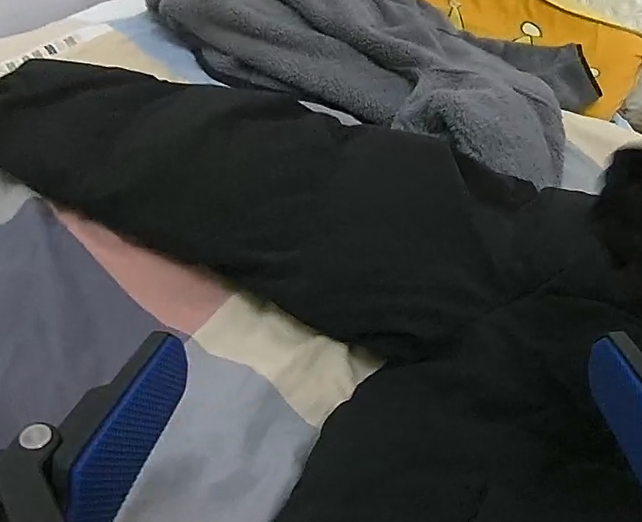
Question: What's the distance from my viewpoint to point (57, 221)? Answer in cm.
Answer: 31.2

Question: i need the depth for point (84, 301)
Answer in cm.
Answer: 27.6

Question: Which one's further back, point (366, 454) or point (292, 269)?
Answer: point (292, 269)

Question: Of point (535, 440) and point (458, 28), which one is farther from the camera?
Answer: point (458, 28)

